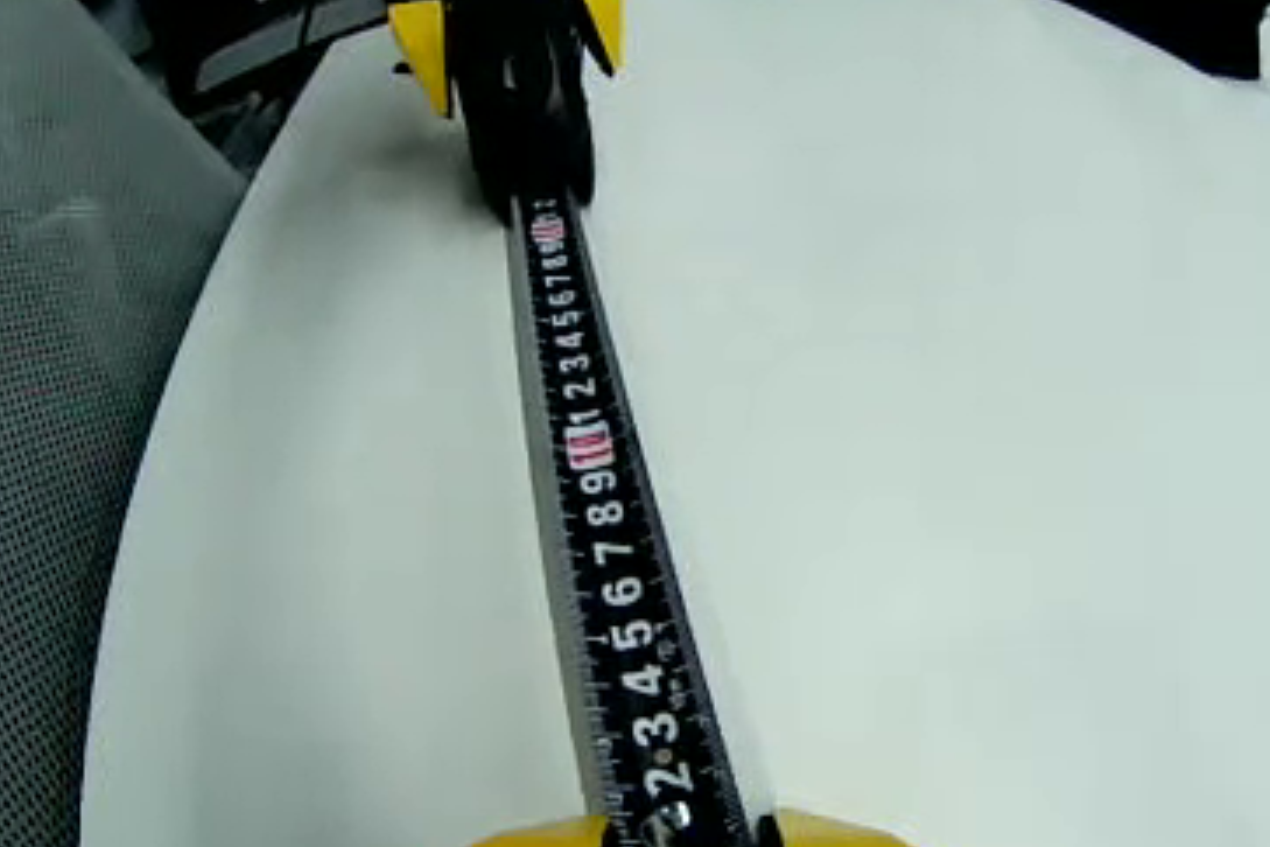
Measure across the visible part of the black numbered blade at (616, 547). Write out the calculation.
Real size ≈ 2.6 cm
Edge pixels: (549, 567), (664, 534)
Size in the image = √((664 − 549)² + (567 − 534)²) = 120 px
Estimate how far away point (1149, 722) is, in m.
0.13
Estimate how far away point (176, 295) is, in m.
0.28
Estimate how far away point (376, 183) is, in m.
0.30
